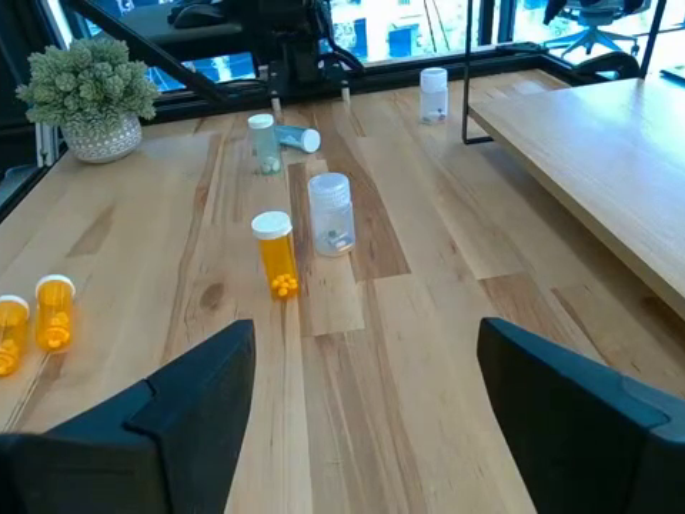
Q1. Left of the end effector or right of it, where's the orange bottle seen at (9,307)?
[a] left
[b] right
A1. [a]

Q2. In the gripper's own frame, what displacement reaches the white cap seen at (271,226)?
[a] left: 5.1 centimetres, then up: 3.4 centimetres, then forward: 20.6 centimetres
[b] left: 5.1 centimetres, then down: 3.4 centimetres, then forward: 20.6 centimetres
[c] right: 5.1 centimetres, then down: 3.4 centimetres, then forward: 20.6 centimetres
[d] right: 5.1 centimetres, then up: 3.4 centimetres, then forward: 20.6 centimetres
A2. [b]

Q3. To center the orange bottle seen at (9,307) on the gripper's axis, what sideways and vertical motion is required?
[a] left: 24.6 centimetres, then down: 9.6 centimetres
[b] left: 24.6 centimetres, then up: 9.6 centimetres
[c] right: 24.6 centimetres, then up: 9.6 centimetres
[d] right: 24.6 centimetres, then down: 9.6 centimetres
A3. [a]

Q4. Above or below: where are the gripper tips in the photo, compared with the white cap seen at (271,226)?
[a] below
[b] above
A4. [a]

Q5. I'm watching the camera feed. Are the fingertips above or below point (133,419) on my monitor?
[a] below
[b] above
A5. [b]

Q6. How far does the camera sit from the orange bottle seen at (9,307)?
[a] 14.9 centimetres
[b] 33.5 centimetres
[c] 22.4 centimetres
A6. [b]

